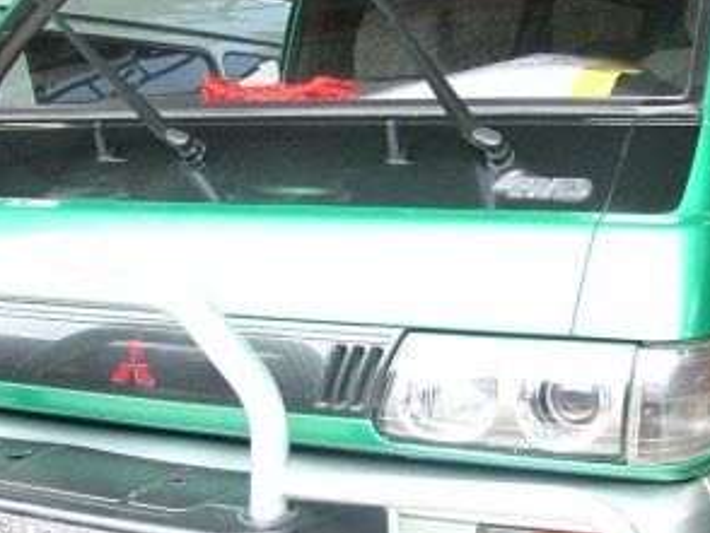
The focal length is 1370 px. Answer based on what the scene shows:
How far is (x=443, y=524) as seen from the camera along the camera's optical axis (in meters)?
2.15

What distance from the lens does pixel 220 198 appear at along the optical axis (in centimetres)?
255

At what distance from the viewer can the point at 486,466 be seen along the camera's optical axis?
2149 mm

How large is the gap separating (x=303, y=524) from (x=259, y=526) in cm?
7

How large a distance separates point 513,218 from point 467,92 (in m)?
0.50

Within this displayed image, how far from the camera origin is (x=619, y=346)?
6.80 ft

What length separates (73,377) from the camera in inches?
100.0

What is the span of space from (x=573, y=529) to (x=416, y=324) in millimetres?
427

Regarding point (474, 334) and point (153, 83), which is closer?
point (474, 334)

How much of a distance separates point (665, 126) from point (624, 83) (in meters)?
0.22

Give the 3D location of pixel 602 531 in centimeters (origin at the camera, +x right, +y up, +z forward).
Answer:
(35, -38, 193)

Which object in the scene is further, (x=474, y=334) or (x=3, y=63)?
(x=3, y=63)

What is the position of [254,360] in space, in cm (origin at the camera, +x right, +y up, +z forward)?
(-15, -15, 212)

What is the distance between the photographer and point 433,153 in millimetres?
2450

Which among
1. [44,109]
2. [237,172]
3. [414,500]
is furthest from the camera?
[44,109]

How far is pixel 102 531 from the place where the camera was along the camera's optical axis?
2179 mm

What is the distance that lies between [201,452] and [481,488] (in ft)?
2.01

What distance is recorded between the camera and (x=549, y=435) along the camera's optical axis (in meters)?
2.09

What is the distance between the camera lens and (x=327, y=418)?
7.36ft

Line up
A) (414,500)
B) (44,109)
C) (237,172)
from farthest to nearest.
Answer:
(44,109)
(237,172)
(414,500)

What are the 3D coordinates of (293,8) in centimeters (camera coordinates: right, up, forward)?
(-16, 67, 361)

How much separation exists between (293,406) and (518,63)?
889 millimetres

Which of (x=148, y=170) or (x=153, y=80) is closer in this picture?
(x=148, y=170)
